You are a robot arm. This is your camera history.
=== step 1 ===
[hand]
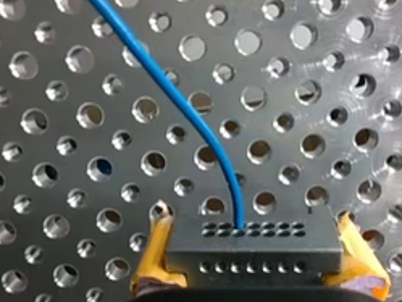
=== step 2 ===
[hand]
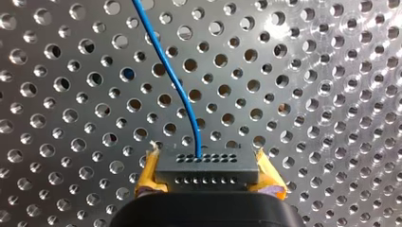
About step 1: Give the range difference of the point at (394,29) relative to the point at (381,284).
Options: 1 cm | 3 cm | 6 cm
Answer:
6 cm
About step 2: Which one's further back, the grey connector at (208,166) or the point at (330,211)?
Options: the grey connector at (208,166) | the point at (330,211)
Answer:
the point at (330,211)
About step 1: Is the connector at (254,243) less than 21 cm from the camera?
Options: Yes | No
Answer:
Yes
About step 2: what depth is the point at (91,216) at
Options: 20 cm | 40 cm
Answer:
20 cm
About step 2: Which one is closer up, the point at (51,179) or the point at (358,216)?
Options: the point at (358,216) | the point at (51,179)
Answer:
the point at (51,179)
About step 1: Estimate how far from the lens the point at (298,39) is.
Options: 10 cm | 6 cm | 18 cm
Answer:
18 cm
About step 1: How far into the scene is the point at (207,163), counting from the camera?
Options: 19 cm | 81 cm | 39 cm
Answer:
19 cm
